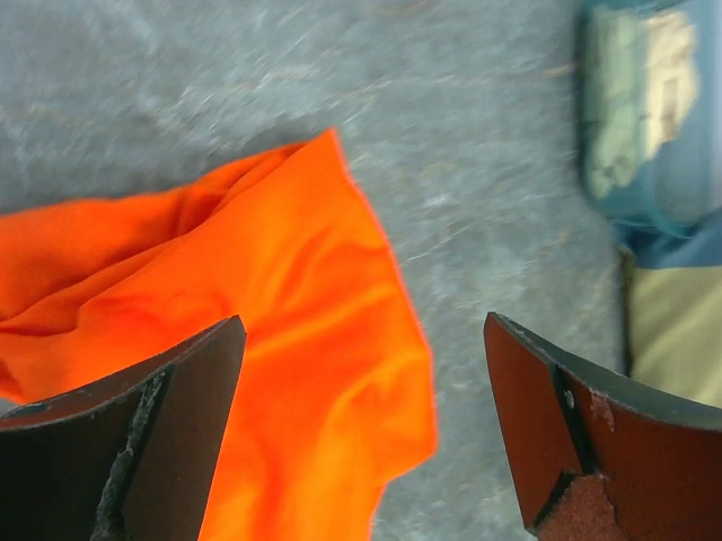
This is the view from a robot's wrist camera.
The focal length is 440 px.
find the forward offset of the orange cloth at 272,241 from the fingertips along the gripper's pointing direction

Approximately 6.8 centimetres

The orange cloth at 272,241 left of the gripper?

Yes

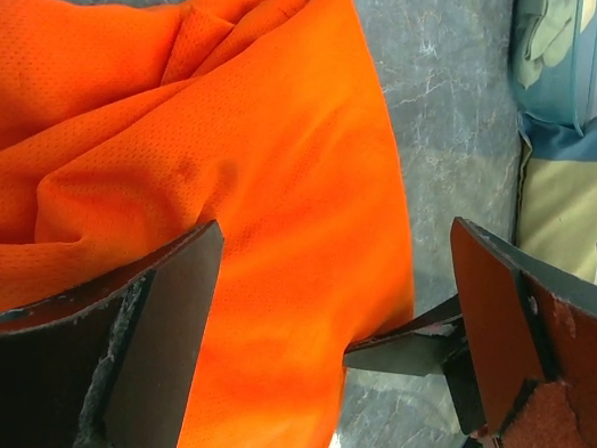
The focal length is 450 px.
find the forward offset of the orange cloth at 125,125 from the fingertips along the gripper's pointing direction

Approximately 0.7 centimetres

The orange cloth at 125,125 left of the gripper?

Yes

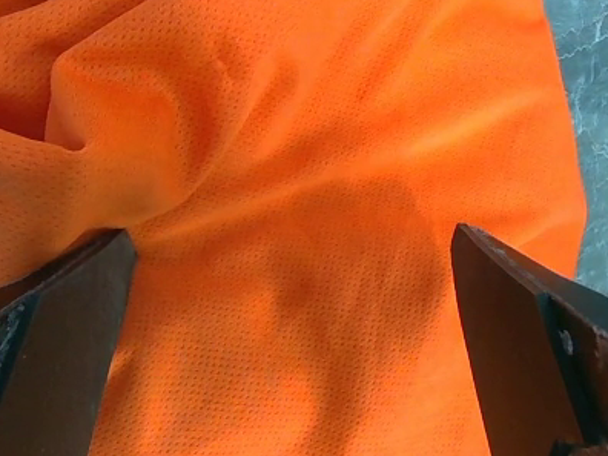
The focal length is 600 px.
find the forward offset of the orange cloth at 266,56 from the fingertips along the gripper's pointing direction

Approximately 2.3 centimetres

